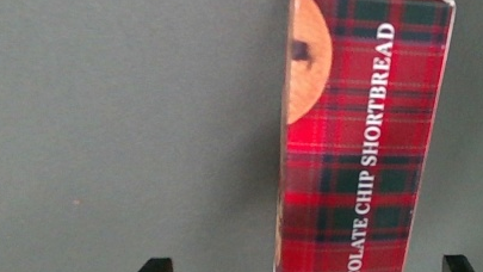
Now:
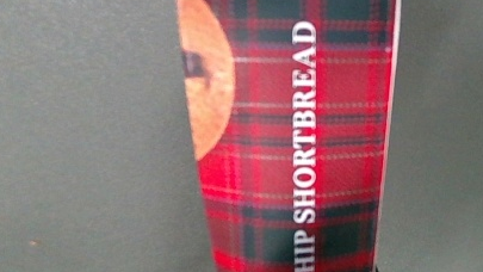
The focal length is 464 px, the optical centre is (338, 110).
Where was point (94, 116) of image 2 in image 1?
[131, 91]
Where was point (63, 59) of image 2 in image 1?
[105, 42]
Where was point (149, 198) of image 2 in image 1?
[177, 163]
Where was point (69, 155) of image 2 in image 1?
[109, 126]
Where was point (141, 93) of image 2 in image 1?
[171, 72]
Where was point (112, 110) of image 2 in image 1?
[146, 86]
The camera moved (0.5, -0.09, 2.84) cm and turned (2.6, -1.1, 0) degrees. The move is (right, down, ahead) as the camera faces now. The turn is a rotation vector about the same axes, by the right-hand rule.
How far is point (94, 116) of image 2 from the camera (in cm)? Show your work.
Same point in image 1: (131, 91)
Lens distortion: small
Corrected for the turn = (131, 91) rotated by (-2.6, 1.1, 0) degrees = (142, 112)
Parallax in x = 142 - 94 = 48 px
Pixels from centre = 142 - 338 = -196 px
Depth = (focal length * move right - pixels from centre * move ahead) / parallax = (464 * 0.5 - (-196) * 2.84) / 48 = (232 - (-556.64)) / 48 = 788.64 / 48 = 16.4 cm
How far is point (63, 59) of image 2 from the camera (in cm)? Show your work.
Same point in image 1: (105, 42)
Lens distortion: small
Corrected for the turn = (105, 42) rotated by (-2.6, 1.1, 0) degrees = (117, 64)
Parallax in x = 117 - 63 = 54 px
Pixels from centre = 117 - 338 = -221 px
Depth = (focal length * move right - pixels from centre * move ahead) / parallax = (464 * 0.5 - (-221) * 2.84) / 54 = (232 - (-627.64)) / 54 = 859.64 / 54 = 15.9 cm
